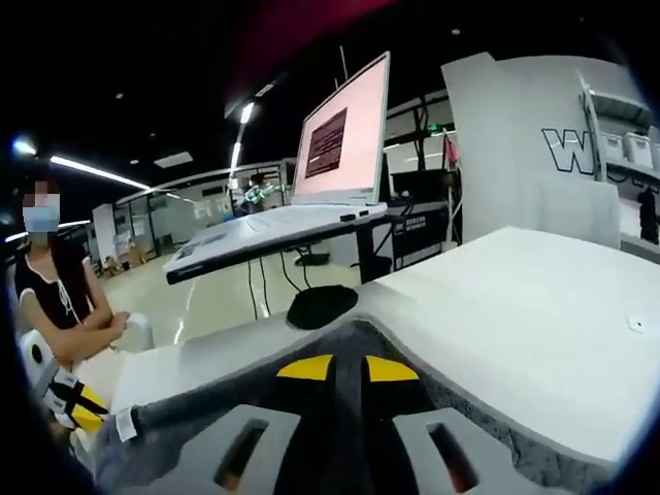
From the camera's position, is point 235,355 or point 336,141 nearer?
point 235,355

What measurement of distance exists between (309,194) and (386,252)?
168.6cm

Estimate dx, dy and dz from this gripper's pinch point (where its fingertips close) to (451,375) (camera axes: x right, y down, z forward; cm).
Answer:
(8.3, 4.5, 2.2)

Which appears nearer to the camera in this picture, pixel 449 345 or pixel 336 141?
pixel 449 345

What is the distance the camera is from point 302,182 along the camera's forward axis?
441 millimetres

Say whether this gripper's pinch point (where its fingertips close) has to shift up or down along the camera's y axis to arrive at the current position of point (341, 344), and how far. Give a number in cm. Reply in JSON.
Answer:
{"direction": "down", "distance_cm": 3.3}

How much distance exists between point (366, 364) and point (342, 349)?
4.37 inches

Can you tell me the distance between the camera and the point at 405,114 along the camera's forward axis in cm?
309.4

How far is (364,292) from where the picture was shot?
33.4 centimetres

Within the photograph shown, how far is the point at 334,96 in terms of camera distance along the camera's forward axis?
32.7cm

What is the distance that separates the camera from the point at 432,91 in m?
2.473

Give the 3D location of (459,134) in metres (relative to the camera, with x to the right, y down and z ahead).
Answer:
(1.344, -1.408, 1.913)

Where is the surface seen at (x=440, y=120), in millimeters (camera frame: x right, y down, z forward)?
(1545, -2141, 2613)

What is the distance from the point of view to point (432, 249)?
88.09 inches

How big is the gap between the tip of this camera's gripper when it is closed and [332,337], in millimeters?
107

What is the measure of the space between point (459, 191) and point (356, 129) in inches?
91.72

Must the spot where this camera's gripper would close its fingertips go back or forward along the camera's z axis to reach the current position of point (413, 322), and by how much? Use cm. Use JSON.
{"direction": "forward", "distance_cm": 11.2}

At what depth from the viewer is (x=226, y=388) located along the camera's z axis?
0.157m

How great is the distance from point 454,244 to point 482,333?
2.422 m

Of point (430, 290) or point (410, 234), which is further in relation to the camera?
point (410, 234)

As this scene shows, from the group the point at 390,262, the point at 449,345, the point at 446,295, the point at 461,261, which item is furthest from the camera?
the point at 390,262

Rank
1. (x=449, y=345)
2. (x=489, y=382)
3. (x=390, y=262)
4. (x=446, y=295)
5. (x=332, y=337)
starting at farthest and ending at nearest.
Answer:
1. (x=390, y=262)
2. (x=446, y=295)
3. (x=332, y=337)
4. (x=449, y=345)
5. (x=489, y=382)

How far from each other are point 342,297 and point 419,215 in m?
1.988

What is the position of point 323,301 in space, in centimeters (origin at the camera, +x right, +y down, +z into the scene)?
(-2.3, 5.6, 27.8)

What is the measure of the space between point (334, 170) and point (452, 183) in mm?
2248

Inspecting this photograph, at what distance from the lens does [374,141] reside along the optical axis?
0.232 meters

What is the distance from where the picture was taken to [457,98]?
68.51 inches
